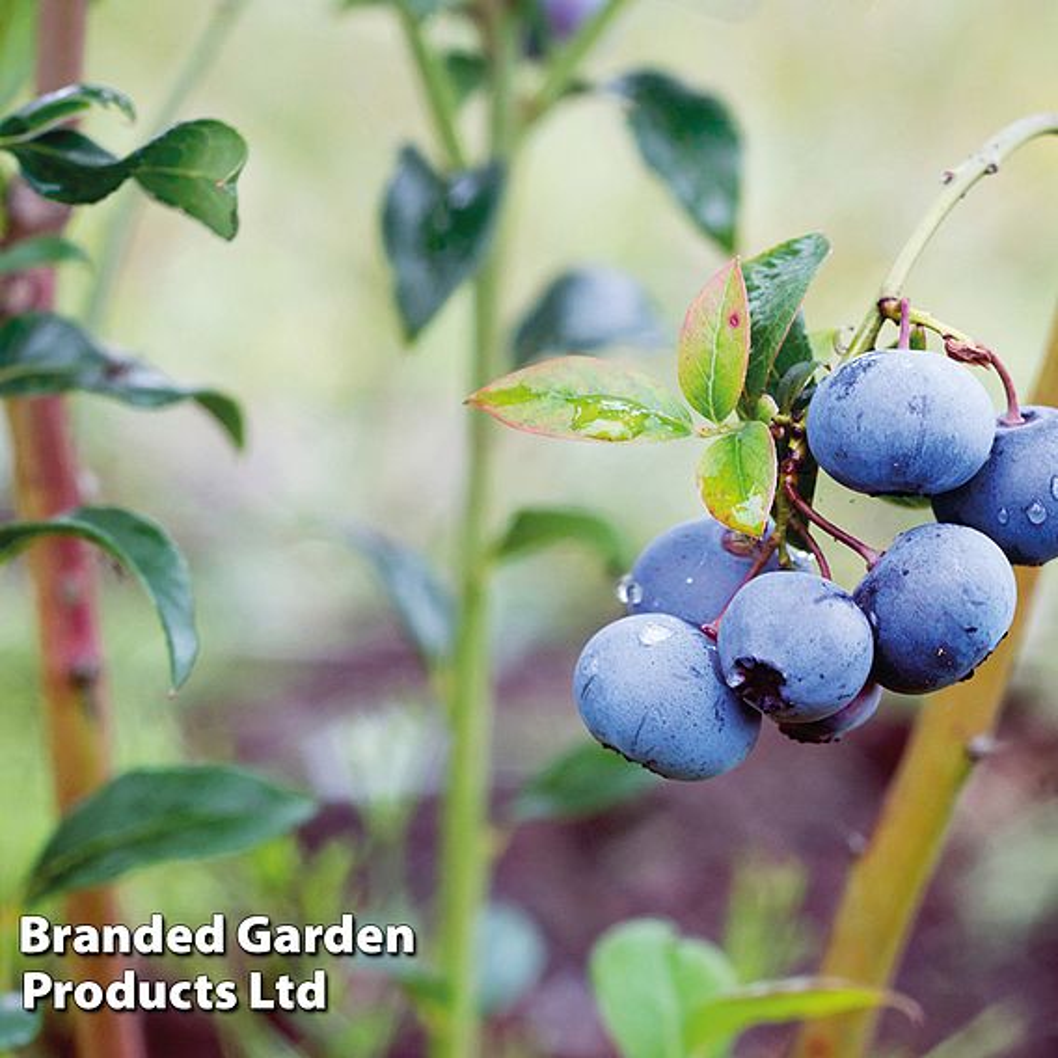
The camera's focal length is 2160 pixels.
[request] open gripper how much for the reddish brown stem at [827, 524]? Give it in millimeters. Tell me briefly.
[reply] I'd say 1 millimeter.
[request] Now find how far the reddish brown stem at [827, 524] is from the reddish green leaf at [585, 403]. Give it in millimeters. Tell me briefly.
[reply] 23 millimeters or so.
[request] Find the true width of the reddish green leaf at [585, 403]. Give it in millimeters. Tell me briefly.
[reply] Approximately 7 millimeters.
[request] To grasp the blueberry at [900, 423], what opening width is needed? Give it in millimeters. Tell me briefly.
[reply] It measures about 15 millimeters.
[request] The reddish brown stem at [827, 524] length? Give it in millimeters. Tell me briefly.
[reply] That's around 10 millimeters.
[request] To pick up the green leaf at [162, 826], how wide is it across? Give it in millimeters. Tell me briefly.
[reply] It's about 11 millimeters across.
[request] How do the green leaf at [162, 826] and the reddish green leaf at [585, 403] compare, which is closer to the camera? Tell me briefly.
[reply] It looks like the reddish green leaf is nearer.
